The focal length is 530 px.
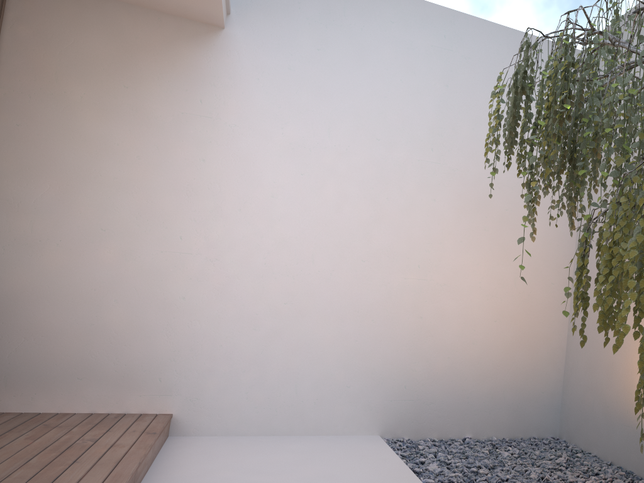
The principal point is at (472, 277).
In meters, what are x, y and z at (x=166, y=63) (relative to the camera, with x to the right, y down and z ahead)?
(-1.92, -1.33, 3.29)

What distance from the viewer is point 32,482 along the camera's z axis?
1.96 meters

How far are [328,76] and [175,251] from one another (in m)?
1.53

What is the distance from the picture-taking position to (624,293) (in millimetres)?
1193

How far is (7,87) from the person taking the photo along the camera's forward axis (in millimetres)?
2982

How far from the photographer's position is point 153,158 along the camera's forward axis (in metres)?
3.25

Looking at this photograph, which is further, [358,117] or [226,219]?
[358,117]

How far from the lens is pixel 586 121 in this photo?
1879mm

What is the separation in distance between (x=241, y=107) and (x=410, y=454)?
99.5 inches

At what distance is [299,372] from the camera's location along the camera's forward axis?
3.54m

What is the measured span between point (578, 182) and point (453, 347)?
2180 mm

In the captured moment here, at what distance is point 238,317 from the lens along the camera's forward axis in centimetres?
341

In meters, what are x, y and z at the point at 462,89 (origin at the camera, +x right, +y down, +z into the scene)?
(-0.09, -1.44, 4.05)

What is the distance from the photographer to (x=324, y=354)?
11.8 feet

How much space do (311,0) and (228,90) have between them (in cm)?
86

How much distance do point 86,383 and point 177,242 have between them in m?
0.95

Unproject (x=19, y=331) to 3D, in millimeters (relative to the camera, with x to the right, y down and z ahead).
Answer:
(-2533, 303, 2971)

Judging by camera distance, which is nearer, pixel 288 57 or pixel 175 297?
pixel 175 297

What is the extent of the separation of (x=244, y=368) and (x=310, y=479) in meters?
1.08

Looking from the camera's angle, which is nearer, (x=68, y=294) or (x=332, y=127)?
(x=68, y=294)

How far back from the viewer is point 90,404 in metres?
3.09
